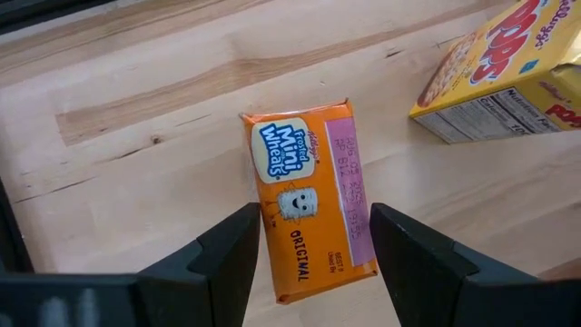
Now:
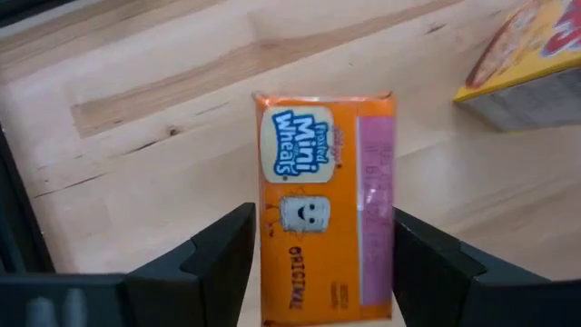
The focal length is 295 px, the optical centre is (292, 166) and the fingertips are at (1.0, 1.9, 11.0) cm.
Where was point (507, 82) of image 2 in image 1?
[447, 102]
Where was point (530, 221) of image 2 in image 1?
[476, 219]
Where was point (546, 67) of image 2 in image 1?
[472, 92]
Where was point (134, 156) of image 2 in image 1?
[119, 162]
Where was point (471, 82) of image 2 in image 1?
[422, 101]
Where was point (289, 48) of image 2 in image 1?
[266, 67]
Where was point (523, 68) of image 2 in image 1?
[457, 92]
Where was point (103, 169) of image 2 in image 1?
[88, 174]
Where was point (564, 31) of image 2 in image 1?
[485, 64]
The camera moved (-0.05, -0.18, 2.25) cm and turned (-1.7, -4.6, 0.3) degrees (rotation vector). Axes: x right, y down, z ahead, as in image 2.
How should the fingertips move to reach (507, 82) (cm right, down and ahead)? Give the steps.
Same point in image 1: (447, 102)
Lens distortion: small
Corrected for the turn = (447, 102) rotated by (1.7, 4.6, -0.3) degrees = (480, 89)
Shift in x = 480 − 507 = -27 px
Pixels from centre = 480 − 292 = 188 px
Depth = (focal length × move right − pixels from centre × move ahead) ÷ shift = (295 × (-0.05) − 188 × 2.25) ÷ (-27) = (-14.75 − 423) ÷ (-27) = -437.75 ÷ (-27) = 16.2 cm
Right of the camera ≈ 12.0 cm
Down from the camera ≈ -4.7 cm
From the fingertips = (right, down, depth) − fingertips = (12.0, -4.7, 16.2) − (1.0, 1.9, 11.0) = (11.0, -6.6, 5.2) cm
Between the fingers? no
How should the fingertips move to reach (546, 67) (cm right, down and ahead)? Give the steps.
Same point in image 1: (472, 92)
Lens distortion: small
Corrected for the turn = (472, 92) rotated by (1.7, 4.6, -0.3) degrees = (508, 77)
Shift in x = 508 − 546 = -38 px
Pixels from centre = 508 − 292 = 216 px
Depth = (focal length × move right − pixels from centre × move ahead) ÷ shift = (295 × (-0.05) − 216 × 2.25) ÷ (-38) = (-14.75 − 486) ÷ (-38) = -500.75 ÷ (-38) = 13.2 cm
Right of the camera ≈ 11.5 cm
Down from the camera ≈ -4.5 cm
From the fingertips = (right, down, depth) − fingertips = (11.5, -4.5, 13.2) − (1.0, 1.9, 11.0) = (10.5, -6.4, 2.2) cm
Between the fingers? no
